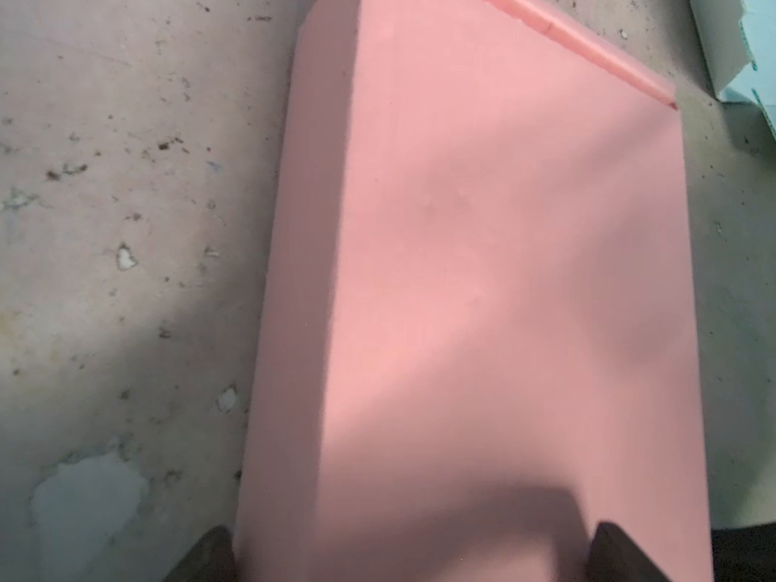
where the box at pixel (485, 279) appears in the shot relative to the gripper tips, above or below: above
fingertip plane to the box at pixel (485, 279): 2.3cm
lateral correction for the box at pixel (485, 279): right
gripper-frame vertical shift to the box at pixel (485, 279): 4.2cm up
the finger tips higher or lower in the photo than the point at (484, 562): higher
